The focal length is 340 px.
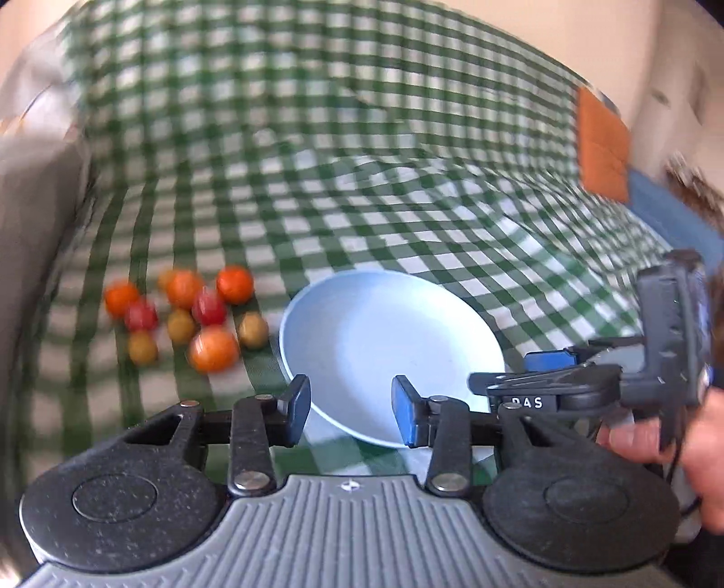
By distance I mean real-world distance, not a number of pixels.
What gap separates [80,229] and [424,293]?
46.7 cm

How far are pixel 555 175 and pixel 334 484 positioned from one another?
1142 millimetres

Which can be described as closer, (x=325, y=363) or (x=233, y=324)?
(x=325, y=363)

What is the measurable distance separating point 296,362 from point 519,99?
934 millimetres

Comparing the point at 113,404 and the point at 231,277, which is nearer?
the point at 113,404

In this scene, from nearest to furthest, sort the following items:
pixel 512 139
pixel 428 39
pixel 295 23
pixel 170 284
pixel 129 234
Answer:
pixel 170 284, pixel 129 234, pixel 295 23, pixel 428 39, pixel 512 139

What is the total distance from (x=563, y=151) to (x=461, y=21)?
55.8cm

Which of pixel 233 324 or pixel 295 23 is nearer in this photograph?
pixel 233 324

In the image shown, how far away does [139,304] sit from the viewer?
0.261 metres

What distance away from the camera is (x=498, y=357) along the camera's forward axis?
286 millimetres

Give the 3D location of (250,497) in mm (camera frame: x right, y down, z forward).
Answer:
(-20, 38, 55)

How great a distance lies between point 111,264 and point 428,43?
0.765 m

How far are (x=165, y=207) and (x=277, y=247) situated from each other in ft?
0.659

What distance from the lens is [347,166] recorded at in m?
0.561

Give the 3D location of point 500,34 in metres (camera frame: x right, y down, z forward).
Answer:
(0.406, -0.734, 0.639)

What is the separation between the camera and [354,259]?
414 millimetres

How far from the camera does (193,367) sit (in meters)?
0.254

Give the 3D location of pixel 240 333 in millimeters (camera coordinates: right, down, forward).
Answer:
(-97, 27, 279)

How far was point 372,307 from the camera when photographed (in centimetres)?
34.3

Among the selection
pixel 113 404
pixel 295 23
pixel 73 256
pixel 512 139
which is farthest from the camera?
pixel 512 139

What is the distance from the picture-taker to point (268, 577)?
3.6 centimetres

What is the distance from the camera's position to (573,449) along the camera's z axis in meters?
0.062

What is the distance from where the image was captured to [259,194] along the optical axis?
19.60 inches
